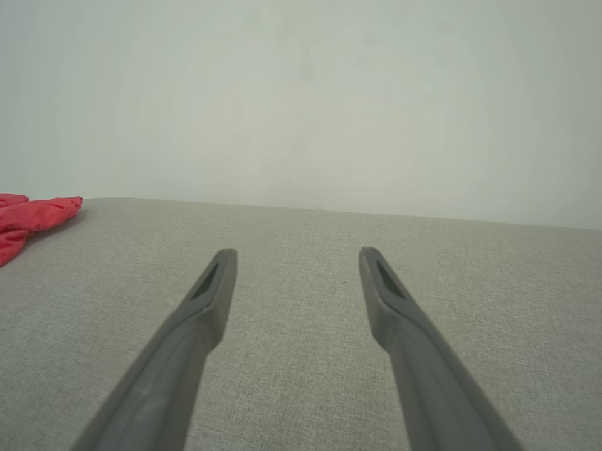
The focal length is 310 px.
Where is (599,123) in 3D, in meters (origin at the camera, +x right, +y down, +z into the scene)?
(0.417, -0.144, 0.414)

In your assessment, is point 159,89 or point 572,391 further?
point 159,89

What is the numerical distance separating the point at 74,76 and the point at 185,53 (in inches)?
10.98

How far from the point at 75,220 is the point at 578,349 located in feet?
1.966

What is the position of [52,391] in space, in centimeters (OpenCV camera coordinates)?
(-17.6, 11.7, 20.7)

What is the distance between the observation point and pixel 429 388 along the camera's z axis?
6.1cm

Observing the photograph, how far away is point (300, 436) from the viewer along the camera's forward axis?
16.4 cm

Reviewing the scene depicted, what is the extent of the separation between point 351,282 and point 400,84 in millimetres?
355

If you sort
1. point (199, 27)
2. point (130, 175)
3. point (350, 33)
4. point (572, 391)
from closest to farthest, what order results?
point (572, 391) < point (350, 33) < point (199, 27) < point (130, 175)

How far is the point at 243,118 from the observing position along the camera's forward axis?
58.8 cm

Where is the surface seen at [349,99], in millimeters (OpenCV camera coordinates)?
(80, -205, 516)

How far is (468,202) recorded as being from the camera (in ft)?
1.686

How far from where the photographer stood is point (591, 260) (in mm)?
287

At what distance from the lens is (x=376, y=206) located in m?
0.570

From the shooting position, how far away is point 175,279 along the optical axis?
30.2cm

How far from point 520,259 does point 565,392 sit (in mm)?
152

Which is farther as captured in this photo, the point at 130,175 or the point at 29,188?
the point at 29,188

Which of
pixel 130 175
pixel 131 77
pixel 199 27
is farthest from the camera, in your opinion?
pixel 130 175

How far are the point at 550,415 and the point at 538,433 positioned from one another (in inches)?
0.60

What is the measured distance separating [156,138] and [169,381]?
2.285ft

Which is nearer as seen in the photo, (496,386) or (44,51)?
(496,386)

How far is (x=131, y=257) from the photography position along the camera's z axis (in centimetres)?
34.9

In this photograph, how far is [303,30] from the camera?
1.639 feet
